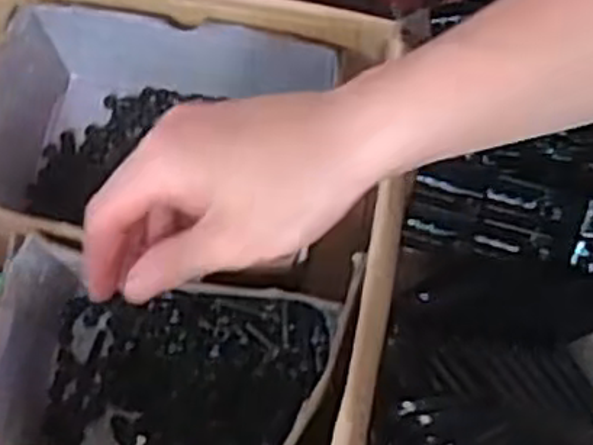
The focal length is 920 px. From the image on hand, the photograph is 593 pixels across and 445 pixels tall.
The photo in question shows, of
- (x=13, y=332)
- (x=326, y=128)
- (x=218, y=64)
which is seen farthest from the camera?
(x=218, y=64)

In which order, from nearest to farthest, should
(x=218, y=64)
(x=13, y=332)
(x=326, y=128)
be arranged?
(x=326, y=128), (x=13, y=332), (x=218, y=64)

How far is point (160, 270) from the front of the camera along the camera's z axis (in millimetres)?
417

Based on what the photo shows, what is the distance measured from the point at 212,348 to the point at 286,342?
48 millimetres

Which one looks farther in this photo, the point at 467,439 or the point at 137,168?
the point at 467,439

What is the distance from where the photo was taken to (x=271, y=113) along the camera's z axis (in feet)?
1.29

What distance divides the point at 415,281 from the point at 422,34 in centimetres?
19.1

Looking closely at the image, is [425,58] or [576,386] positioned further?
[576,386]

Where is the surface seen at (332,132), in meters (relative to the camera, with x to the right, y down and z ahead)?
(0.015, -0.037, 0.379)

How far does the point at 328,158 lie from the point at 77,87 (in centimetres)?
33.0

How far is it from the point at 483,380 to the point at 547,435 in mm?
51

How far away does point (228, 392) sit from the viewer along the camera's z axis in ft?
1.85

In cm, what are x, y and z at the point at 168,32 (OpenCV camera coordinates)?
(-8.0, -11.9, 57.5)

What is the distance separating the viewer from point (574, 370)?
580 millimetres

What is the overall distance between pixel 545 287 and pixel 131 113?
1.010 ft

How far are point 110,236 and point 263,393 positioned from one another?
0.18 metres

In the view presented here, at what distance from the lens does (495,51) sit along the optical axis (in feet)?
1.22

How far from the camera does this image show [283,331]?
57.1 centimetres

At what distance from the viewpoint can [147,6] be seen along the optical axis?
1.858 feet

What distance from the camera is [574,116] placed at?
1.337 ft

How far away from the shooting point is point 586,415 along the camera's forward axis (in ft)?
1.88

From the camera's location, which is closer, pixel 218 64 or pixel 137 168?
pixel 137 168

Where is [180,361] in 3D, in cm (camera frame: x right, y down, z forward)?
(-7.2, 8.6, 57.2)
